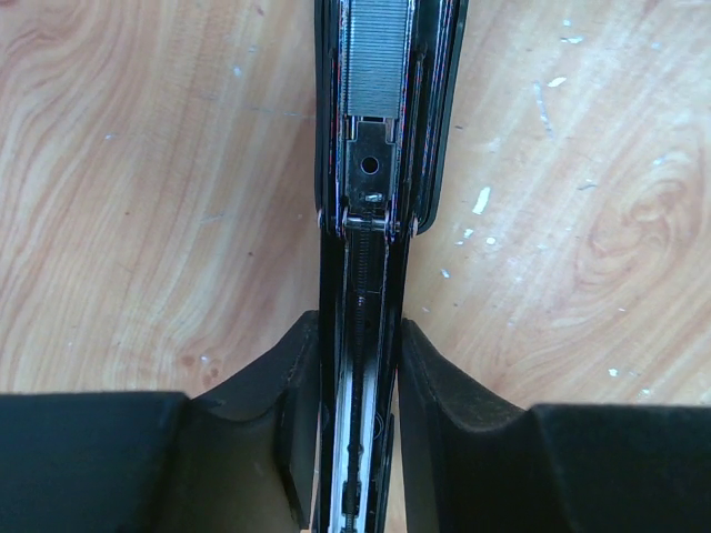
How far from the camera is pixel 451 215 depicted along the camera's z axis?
0.14m

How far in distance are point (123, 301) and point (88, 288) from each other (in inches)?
0.57

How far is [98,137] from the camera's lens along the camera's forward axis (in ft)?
0.46

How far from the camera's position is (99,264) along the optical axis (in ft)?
0.52

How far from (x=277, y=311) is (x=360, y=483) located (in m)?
0.06

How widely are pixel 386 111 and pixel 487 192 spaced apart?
0.05 metres

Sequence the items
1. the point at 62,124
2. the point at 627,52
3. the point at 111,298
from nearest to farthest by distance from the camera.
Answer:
the point at 627,52 → the point at 62,124 → the point at 111,298

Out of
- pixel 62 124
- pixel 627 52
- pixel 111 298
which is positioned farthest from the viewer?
pixel 111 298

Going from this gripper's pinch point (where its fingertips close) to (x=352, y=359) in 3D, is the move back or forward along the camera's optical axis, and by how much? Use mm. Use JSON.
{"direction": "back", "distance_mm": 20}

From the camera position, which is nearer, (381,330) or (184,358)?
(381,330)

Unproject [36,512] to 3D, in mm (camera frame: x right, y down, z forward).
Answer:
(-22, 16, 29)

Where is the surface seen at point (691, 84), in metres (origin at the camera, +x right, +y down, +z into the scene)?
(0.089, -0.050, 0.116)

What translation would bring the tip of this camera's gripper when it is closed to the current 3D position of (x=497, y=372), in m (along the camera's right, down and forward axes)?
(0.049, 0.018, 0.007)

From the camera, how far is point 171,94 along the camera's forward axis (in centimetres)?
13.2

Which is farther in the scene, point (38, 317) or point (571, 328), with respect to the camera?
point (38, 317)

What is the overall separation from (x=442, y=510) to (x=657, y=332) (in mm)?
116

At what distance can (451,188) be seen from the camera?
0.438 ft

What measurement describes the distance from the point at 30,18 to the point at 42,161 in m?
0.04

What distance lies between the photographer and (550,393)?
0.516 ft

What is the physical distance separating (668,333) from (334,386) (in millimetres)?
112

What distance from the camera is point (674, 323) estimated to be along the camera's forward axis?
0.465ft

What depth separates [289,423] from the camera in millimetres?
88

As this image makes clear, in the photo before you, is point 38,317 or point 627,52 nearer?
point 627,52

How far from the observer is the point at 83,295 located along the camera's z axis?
16.4cm

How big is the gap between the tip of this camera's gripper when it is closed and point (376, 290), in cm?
3.1

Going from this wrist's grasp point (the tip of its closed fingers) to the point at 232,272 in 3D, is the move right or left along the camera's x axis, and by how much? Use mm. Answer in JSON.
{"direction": "left", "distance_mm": 45}

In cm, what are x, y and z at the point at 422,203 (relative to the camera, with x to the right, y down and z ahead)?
(1.5, -1.7, 11.1)
